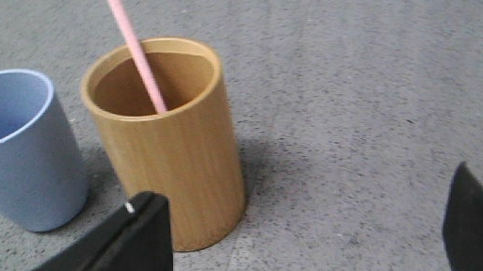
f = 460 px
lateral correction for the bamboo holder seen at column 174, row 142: 7 cm to the left
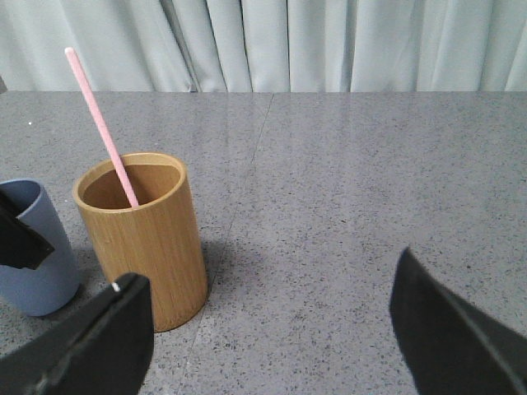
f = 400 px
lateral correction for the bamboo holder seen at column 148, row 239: 8 cm to the left
